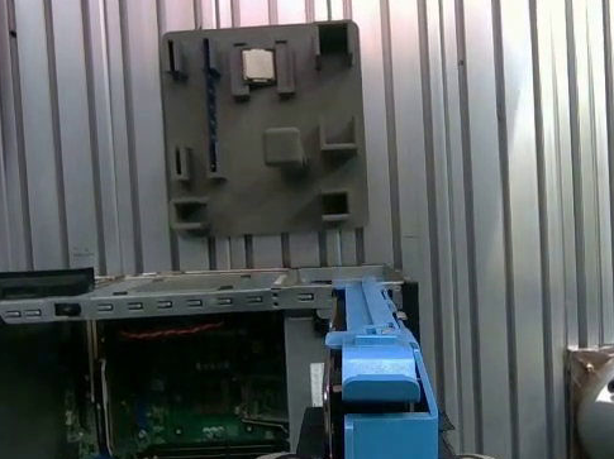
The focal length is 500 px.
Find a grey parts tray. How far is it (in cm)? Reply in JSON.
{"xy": [263, 118], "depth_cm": 53.1}
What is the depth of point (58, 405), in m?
0.517
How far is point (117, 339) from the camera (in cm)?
48.0
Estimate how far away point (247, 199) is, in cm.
53.4
